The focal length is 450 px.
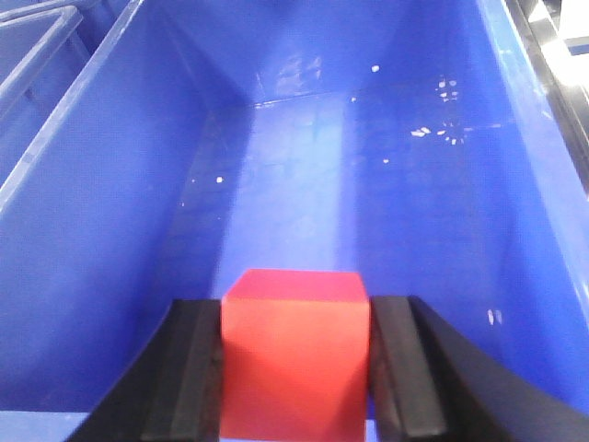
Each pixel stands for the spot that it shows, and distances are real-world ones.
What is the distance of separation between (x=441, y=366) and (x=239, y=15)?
0.527 meters

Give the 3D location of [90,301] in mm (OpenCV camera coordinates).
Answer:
(-167, 80, 379)

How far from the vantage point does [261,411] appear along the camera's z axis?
102 mm

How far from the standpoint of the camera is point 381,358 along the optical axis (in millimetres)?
95

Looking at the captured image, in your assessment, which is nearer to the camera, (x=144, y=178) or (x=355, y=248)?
(x=355, y=248)

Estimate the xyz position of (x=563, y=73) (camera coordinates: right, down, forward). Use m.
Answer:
(0.294, -0.143, 0.500)

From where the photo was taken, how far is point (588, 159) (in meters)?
0.412

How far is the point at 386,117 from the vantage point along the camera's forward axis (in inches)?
20.91

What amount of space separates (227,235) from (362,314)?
38.0 centimetres

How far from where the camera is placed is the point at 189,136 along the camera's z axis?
1.857ft

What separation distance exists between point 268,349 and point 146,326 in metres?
0.352

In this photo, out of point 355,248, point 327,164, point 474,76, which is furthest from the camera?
point 327,164

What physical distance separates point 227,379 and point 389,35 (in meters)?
0.507

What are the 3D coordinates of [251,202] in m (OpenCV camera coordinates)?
(-0.046, -0.003, 0.495)

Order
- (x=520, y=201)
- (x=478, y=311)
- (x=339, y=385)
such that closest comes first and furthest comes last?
(x=339, y=385)
(x=520, y=201)
(x=478, y=311)

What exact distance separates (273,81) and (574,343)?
0.479 metres

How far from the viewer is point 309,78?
580 mm

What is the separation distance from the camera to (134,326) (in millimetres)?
420

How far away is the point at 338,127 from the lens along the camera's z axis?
1.778 feet

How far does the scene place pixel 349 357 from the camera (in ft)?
0.328

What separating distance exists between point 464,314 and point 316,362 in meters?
0.288

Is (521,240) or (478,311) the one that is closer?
(521,240)

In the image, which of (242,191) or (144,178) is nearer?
(144,178)
